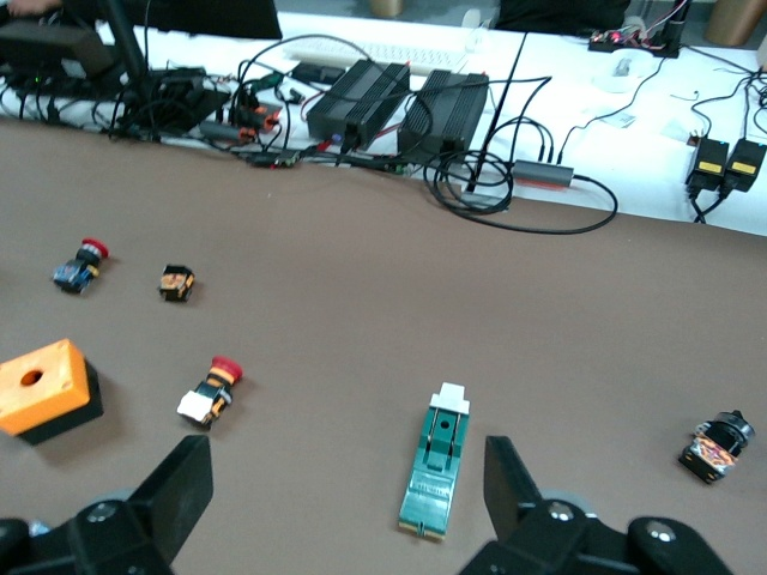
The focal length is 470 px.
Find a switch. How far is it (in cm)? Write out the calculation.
Location: (434, 473)
Edges: (420, 536), (450, 383)
Size in pixels = sqrt((450 - 420)^2 + (536 - 383)^2) = 156 px
Real size ≈ 14.3 cm
Depth = focal length * real size / size in pixels = 470 * 14.3 / 156 = 43.1 cm
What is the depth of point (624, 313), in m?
0.589
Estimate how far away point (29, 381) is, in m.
0.489
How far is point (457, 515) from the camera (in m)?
0.440
